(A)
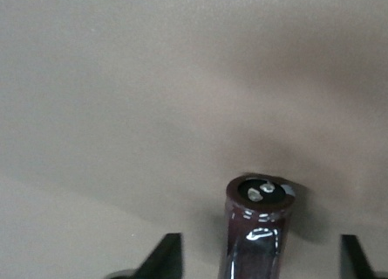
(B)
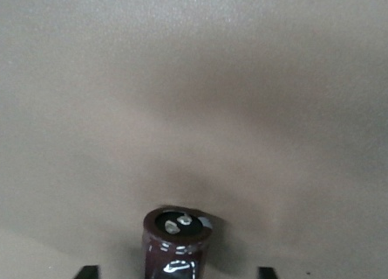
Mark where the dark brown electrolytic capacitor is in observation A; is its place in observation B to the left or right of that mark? left
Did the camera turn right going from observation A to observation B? yes
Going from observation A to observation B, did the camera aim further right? yes
